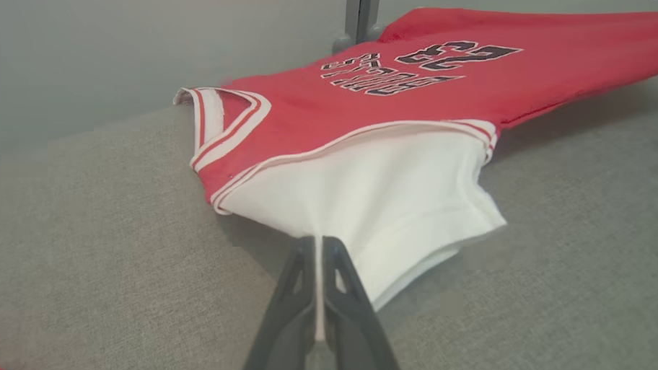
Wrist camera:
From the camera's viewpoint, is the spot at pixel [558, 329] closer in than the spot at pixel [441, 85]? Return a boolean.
true

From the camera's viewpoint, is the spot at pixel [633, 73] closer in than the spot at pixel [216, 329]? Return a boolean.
false

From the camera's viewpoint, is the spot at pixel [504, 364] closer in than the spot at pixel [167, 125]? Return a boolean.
true

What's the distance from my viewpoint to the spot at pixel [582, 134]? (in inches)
Estimated at 11.2 inches.

